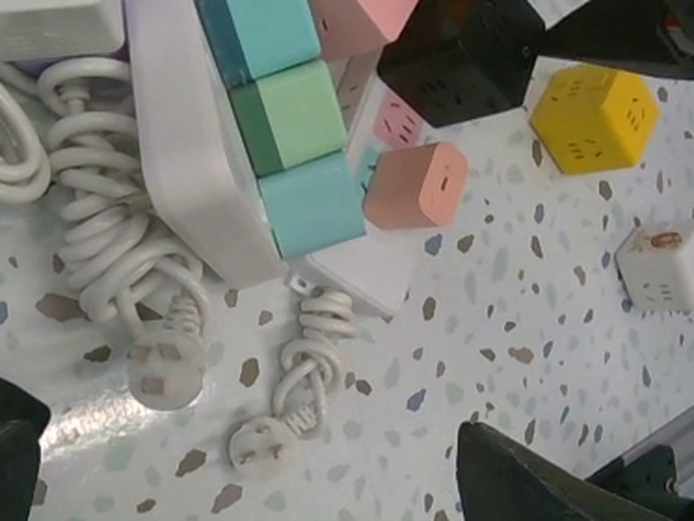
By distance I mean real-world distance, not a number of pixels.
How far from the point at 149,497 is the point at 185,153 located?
0.185 meters

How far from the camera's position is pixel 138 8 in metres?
0.307

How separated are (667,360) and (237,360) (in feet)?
1.566

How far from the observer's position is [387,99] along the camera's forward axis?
0.422 metres

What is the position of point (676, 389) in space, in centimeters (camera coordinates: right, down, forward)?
(31.2, 12.4, 70.7)

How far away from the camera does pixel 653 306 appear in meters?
0.638

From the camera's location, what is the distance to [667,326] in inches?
27.49

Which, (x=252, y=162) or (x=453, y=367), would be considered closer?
(x=252, y=162)

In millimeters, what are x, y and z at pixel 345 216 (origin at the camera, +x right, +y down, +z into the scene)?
(-1, -20, 339)

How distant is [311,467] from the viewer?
413 mm

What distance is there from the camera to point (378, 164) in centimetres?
40.8

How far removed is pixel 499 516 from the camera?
120 millimetres

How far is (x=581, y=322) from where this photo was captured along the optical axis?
0.603 m

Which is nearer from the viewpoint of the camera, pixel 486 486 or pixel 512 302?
pixel 486 486

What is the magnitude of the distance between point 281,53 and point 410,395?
244mm

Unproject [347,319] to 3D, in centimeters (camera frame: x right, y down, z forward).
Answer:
(-0.1, 3.3, 41.0)

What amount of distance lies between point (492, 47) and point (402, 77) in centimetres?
5.0

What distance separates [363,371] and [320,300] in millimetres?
66

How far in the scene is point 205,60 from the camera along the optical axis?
0.282 m

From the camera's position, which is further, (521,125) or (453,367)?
(521,125)

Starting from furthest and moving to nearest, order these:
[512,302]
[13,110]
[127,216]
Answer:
[512,302], [127,216], [13,110]

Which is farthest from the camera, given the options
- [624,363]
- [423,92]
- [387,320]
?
[624,363]
